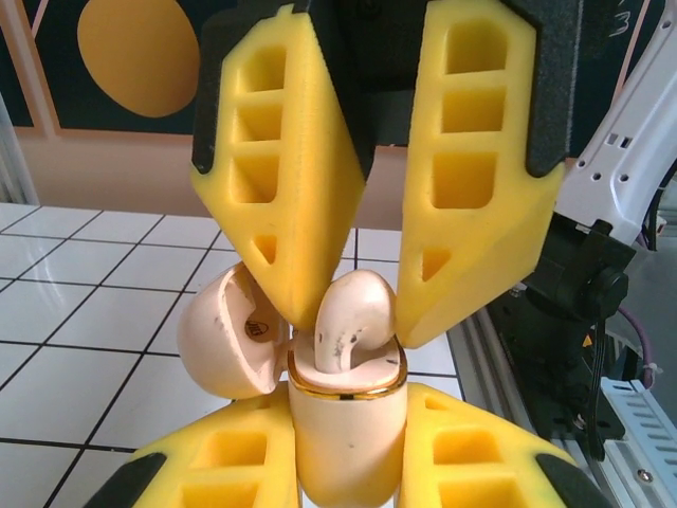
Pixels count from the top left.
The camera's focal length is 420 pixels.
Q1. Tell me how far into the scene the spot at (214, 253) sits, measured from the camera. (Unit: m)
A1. 0.561m or so.

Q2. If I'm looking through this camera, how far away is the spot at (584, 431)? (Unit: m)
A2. It's roughly 0.337m from the lens.

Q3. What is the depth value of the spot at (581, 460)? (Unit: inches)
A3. I'd estimate 12.7in.

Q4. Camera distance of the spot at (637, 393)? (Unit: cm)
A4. Approximately 38.2cm.

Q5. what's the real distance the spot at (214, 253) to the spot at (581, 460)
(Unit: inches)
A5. Estimated: 18.0in.

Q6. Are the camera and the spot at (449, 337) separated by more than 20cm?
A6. yep

